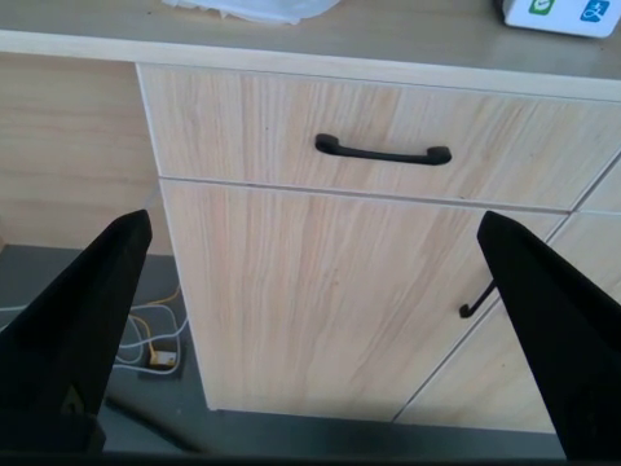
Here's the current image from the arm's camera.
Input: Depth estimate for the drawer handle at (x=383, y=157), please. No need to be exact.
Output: 405 millimeters
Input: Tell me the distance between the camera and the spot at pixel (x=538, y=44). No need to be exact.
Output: 397 millimeters
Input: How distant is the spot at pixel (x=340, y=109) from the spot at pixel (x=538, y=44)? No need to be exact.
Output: 184 millimeters
